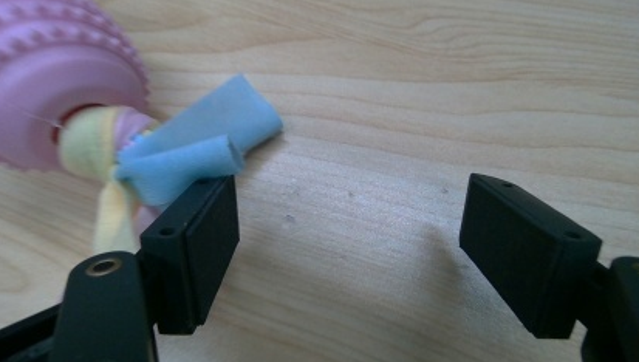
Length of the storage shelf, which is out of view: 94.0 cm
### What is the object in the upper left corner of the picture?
A pinkish-purple bumpy toy with fabric strips

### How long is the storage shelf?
94.0 cm

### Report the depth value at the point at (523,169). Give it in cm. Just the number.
12.3

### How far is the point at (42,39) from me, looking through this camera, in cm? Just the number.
8.6

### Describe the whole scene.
A black two-fingered gripper is open above a light wood-grain surface. To the left lies a pinkish-purple, bumpy object with knotted blue, yellow and purple fabric strips coming out of it. The rest of the surface is mostly bare, with a few small marks.

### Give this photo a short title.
Open gripper beside a colourful toy

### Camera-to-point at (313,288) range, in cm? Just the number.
10.6

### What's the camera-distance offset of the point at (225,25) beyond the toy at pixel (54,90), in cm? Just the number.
6.9

